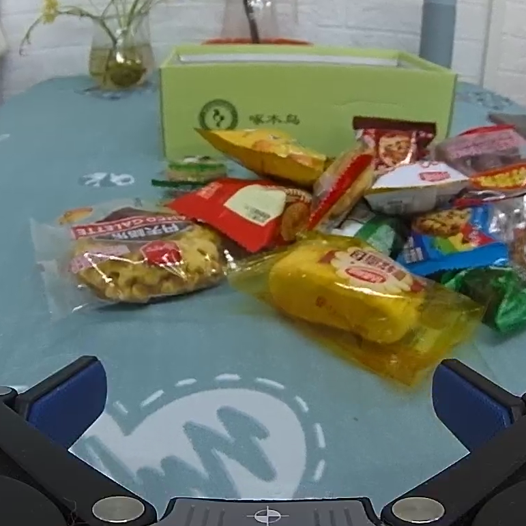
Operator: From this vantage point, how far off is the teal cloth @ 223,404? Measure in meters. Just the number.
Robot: 0.215
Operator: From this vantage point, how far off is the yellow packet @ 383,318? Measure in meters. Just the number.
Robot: 0.231
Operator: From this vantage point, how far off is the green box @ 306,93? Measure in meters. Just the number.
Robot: 0.453
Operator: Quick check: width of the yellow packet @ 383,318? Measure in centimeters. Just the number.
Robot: 5.4
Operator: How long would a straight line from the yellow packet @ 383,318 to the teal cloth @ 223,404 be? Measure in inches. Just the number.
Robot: 3.3
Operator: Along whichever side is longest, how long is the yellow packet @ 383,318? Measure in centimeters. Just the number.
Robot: 10.6
